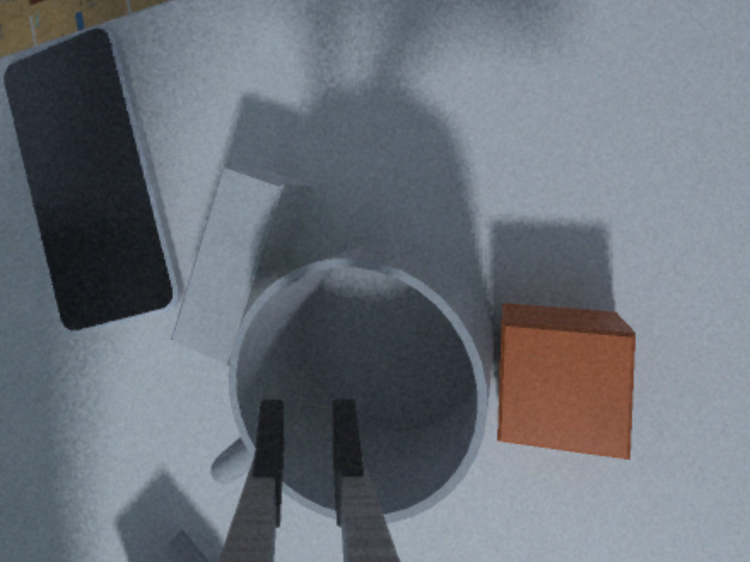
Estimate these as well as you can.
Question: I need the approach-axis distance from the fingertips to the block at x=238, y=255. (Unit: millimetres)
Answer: 93 millimetres.

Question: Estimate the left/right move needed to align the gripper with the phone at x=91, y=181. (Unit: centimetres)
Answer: Left 11.2 centimetres.

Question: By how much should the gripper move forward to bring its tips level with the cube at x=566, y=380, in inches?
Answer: 1.7 inches.

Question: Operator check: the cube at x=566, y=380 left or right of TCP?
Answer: Right.

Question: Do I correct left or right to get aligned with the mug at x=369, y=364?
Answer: Right.

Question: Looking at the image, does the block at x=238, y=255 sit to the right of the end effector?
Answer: No.

